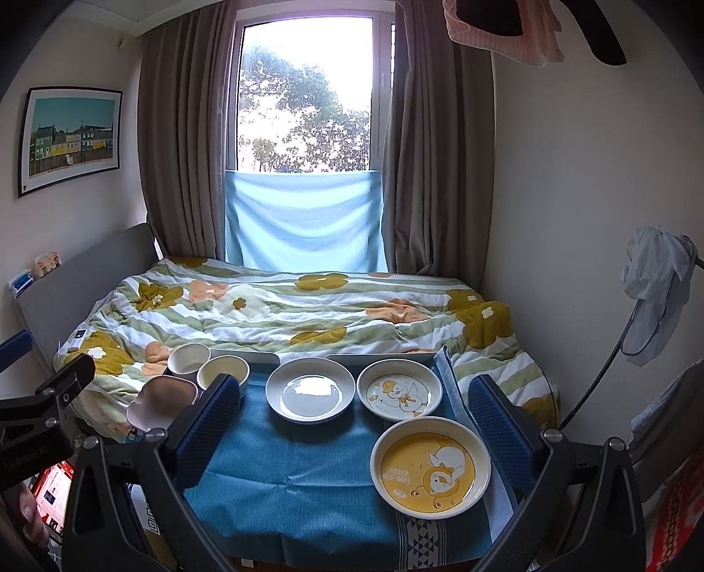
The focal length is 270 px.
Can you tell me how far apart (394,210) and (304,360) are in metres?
1.16

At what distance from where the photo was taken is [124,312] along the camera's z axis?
0.87 meters

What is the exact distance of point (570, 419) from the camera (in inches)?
22.68

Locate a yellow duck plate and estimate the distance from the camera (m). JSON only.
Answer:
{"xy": [430, 472], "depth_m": 0.361}

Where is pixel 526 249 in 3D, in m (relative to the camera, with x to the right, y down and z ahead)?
(0.818, -0.239, 1.068)

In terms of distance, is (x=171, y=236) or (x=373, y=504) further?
(x=171, y=236)

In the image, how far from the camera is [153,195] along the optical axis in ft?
4.03

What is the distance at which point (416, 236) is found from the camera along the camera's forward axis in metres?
1.47

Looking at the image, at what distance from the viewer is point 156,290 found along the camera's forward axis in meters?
1.11

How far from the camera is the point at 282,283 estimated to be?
4.403 ft

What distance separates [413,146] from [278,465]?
1.46 meters

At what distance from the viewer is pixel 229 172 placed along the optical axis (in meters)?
1.39

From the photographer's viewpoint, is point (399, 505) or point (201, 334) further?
point (201, 334)

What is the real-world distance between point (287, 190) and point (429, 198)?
82.7 cm

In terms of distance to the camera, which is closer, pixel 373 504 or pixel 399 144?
pixel 373 504

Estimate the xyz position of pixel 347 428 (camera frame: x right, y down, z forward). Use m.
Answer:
(-0.009, 0.232, 0.450)

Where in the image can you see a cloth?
(656,291)

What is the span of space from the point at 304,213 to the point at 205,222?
2.009 feet

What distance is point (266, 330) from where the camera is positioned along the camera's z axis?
1.01 m

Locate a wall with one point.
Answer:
[594,220]
